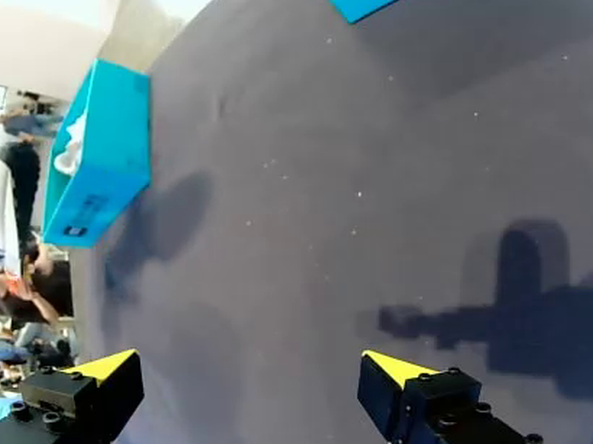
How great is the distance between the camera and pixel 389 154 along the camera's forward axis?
263 millimetres

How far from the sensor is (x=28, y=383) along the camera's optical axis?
0.154 ft

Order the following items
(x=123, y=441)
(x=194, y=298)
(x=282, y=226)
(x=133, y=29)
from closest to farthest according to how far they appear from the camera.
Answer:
(x=282, y=226), (x=194, y=298), (x=123, y=441), (x=133, y=29)

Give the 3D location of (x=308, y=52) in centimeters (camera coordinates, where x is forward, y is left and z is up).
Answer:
(33.0, -2.1, 20.6)

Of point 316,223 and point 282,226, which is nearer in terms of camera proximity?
point 316,223

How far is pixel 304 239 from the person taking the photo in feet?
0.993

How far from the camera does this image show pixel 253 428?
11.78 inches

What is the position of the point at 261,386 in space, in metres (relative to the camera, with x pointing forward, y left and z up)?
(0.304, 0.035, -0.184)

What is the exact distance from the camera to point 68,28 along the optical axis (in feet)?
11.245

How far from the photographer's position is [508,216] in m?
0.198

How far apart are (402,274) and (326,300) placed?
0.077 meters

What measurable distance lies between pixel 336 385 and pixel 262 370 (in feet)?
0.301

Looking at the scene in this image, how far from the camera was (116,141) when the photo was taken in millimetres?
461

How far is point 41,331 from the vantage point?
7.902 ft

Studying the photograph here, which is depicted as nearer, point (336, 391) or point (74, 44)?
point (336, 391)

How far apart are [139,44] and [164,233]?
12.214 feet

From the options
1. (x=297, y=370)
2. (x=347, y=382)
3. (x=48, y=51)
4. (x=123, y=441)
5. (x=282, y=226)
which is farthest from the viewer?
(x=48, y=51)

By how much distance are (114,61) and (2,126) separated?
3279 millimetres

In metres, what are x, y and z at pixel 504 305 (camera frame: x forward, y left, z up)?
(0.189, -0.164, -0.059)

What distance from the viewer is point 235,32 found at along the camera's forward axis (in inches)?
16.65

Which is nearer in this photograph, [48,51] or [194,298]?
[194,298]

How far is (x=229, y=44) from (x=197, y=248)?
33.0 centimetres

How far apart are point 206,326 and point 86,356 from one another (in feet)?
1.982
